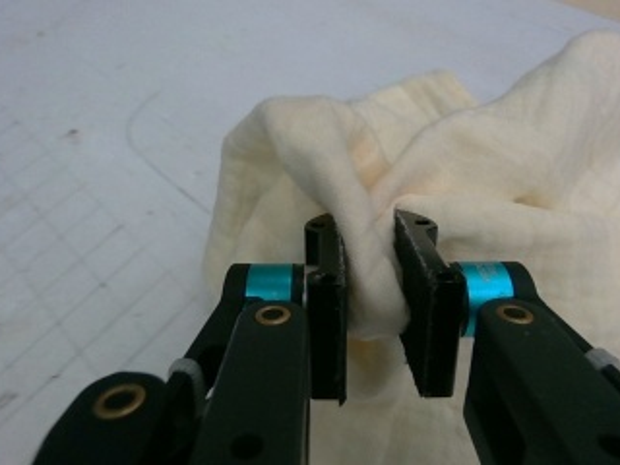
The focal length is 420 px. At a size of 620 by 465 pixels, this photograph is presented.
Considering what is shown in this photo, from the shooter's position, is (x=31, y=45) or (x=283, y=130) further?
(x=31, y=45)

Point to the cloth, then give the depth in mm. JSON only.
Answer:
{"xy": [456, 194], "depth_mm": 147}

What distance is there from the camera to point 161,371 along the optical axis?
167 millimetres

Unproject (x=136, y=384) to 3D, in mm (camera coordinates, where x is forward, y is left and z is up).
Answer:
(57, 23, -21)

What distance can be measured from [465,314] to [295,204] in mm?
75

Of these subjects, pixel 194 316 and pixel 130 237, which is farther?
pixel 130 237

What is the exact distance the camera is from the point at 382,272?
0.09 metres

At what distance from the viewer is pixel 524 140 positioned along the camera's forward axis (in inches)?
6.11

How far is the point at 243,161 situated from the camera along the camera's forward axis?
0.17 meters

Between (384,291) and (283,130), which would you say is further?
(283,130)

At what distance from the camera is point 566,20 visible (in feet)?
0.76

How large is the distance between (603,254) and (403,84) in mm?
115

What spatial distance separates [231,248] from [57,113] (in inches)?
6.37

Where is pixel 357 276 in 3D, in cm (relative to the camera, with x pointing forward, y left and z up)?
(9.1, -1.0, -0.9)

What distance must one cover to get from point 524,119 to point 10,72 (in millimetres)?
313

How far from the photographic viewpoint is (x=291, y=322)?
6.7 centimetres

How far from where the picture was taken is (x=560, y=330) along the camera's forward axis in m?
0.06

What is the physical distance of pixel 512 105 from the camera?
0.16 metres
